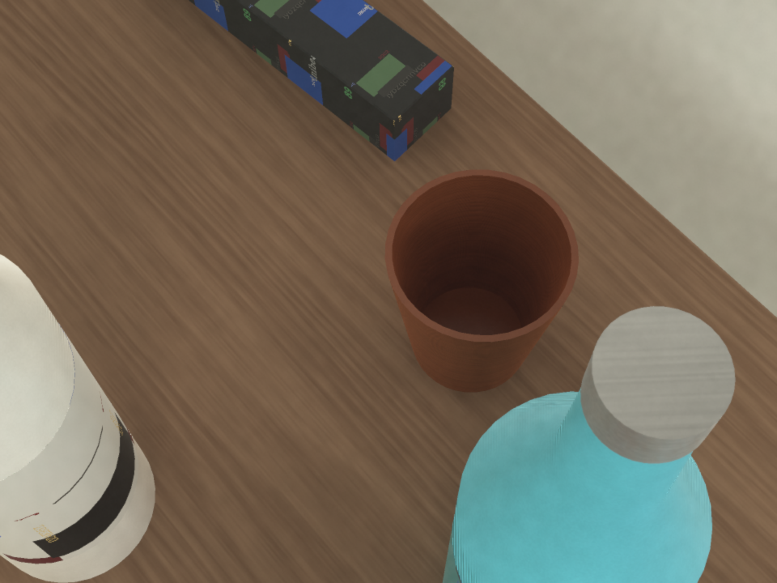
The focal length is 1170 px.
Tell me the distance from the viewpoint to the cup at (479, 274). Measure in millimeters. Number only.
572

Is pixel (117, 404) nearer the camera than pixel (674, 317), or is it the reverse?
pixel (674, 317)

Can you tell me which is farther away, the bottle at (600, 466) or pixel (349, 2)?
pixel (349, 2)

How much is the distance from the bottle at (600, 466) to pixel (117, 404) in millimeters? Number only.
344

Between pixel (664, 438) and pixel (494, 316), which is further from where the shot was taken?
pixel (494, 316)

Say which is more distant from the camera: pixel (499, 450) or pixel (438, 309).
pixel (438, 309)

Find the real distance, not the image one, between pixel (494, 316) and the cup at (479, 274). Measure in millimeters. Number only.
22

